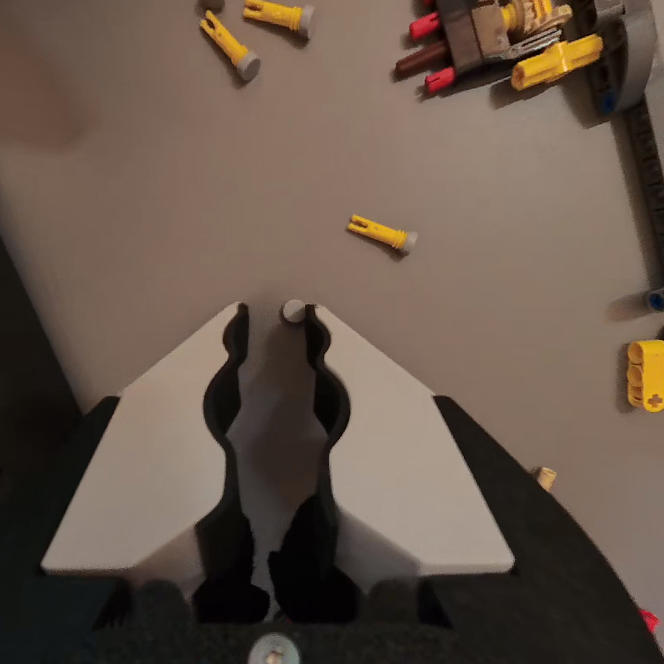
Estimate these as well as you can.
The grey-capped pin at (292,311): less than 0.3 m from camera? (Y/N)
Y
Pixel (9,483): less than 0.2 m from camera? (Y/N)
Y
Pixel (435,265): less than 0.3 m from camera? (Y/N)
Y
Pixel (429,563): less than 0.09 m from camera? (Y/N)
Y
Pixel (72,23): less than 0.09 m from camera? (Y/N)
N
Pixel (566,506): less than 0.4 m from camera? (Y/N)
Y
